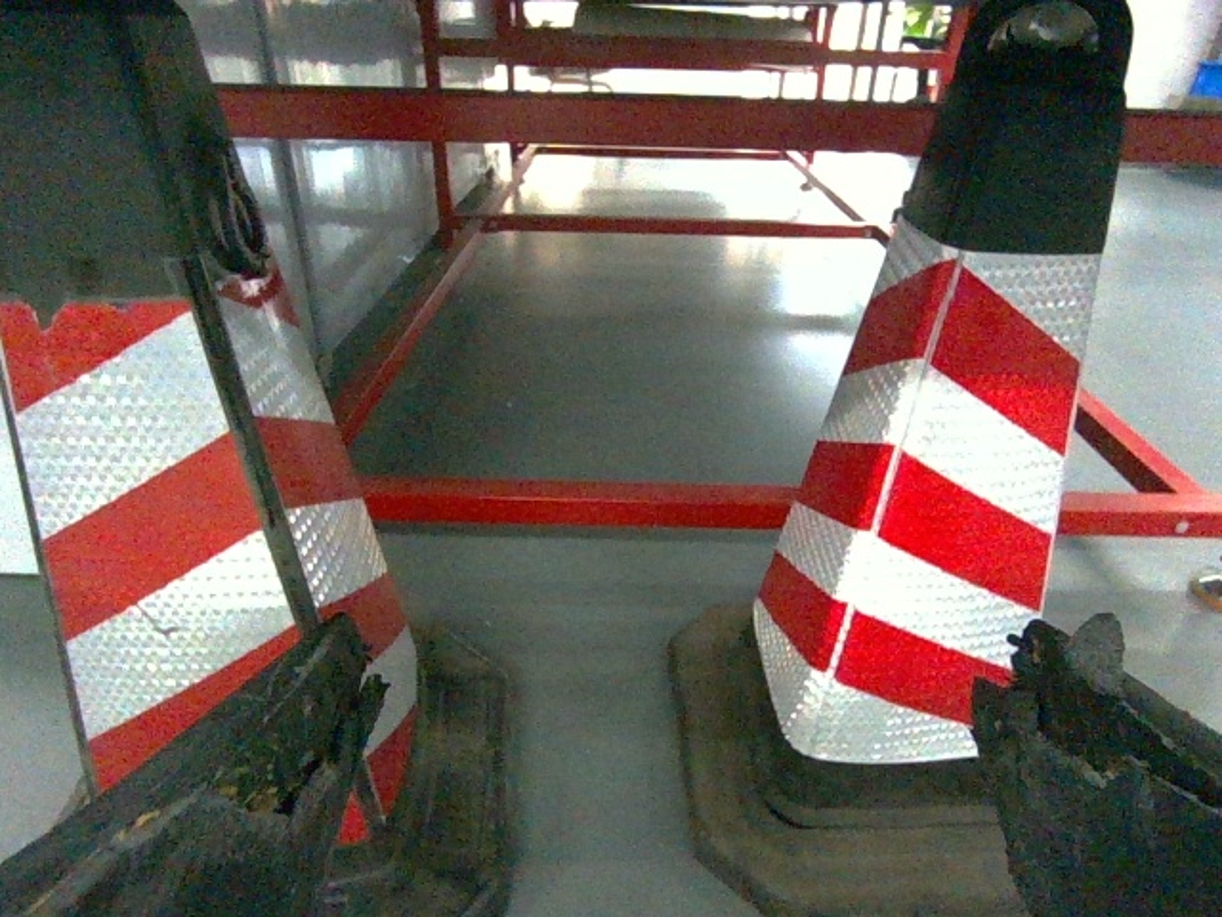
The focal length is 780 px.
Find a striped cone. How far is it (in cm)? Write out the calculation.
Location: (913, 549)
Edges: (840, 761), (1027, 254)
Size in pixels = sqrt((1027 - 840)^2 + (761 - 254)^2) = 540 px
Actual size: about 40.9 cm
Depth = focal length * actual size / size in pixels = 780 * 40.9 / 540 = 59.1 cm
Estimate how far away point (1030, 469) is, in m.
0.535
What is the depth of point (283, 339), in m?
0.470
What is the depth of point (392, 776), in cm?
58.4
